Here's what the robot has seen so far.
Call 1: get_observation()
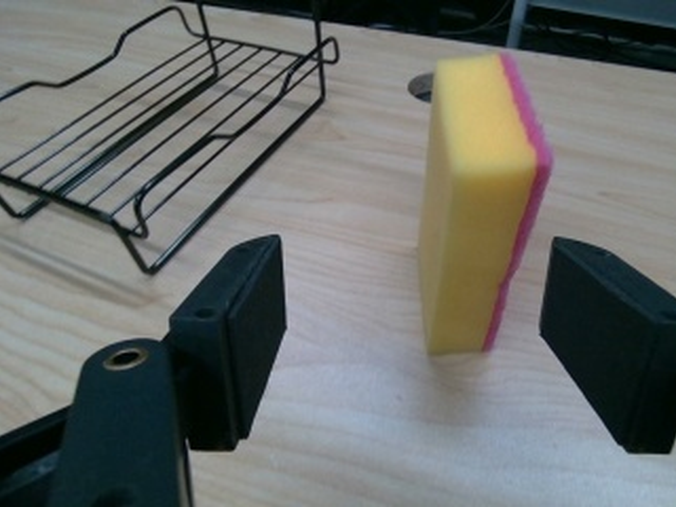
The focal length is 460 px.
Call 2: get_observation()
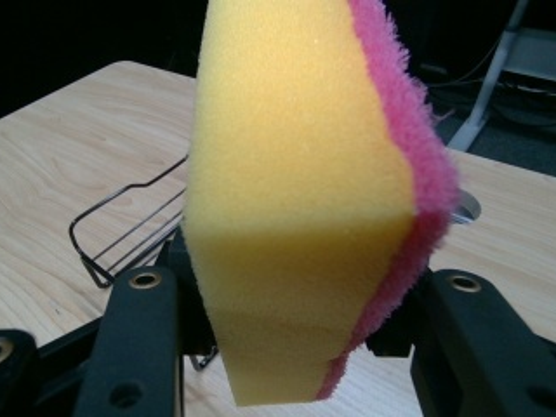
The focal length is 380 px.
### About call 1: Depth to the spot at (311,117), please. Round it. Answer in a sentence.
The distance from the camera to the spot at (311,117) is 0.35 meters.

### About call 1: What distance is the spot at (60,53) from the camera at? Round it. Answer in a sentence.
Seen from the camera, the spot at (60,53) lies at a depth of 0.45 meters.

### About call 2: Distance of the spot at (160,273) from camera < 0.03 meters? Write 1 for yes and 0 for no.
0

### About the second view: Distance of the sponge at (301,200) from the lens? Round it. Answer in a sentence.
The image puts the sponge at (301,200) at a depth of 0.03 meters.

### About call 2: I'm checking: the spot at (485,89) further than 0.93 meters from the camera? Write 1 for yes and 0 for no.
1

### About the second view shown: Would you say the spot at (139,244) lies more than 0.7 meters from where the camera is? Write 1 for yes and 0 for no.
0

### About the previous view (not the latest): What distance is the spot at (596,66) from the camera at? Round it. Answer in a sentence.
The depth at the spot at (596,66) is 0.37 meters.

